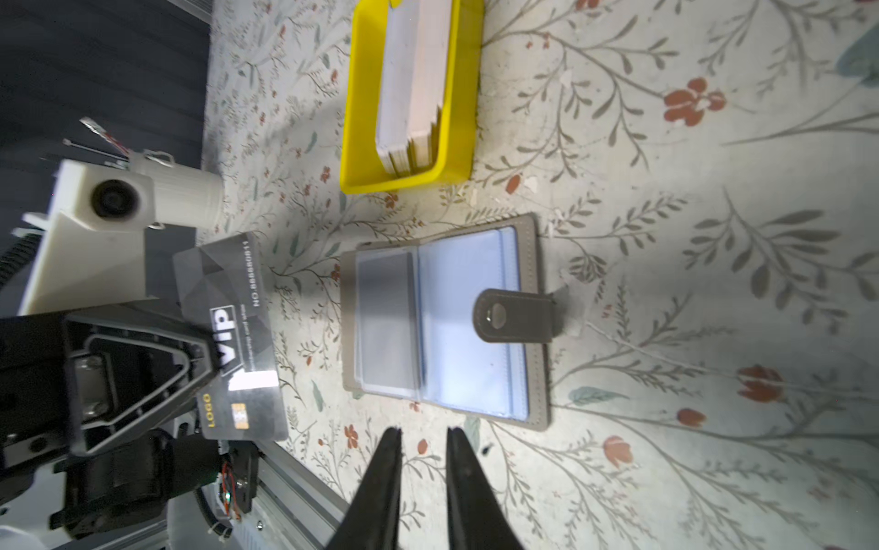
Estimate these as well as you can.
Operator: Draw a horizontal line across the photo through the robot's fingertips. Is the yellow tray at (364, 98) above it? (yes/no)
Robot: Yes.
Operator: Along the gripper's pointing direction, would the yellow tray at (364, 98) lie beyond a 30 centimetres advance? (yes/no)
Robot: No.
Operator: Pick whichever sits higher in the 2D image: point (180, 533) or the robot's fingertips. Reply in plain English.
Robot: In the 2D image, the robot's fingertips appear higher than point (180, 533).
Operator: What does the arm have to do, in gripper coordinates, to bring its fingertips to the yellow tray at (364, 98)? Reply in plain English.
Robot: The hand-frame displacement from the fingertips to the yellow tray at (364, 98) is 41 millimetres to the left, 90 millimetres up and 191 millimetres forward.
